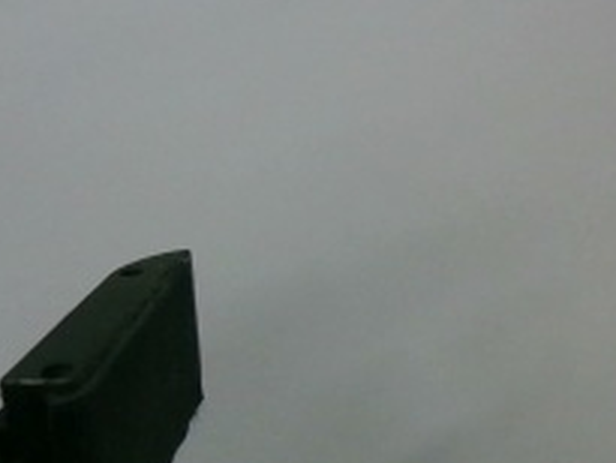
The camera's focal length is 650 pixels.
For this photo, is pixel [326, 148] or pixel [238, 332] closer to the camera?
Pixel [238, 332].
Okay, pixel [470, 311] versus pixel [455, 154]: which one's closer to the camera?
Pixel [470, 311].
Distance of pixel [488, 199] from the lens?
~19.9 cm.
When you look at this photo, can you tell me which of the two, pixel [250, 22] or pixel [416, 242], is positioned farther away from the camera that took it?
Pixel [250, 22].
Between pixel [488, 199] and pixel [326, 148], what's the distance?
~5.6 cm.
how far away is pixel [470, 311] from pixel [416, 242]
~2.8 cm.
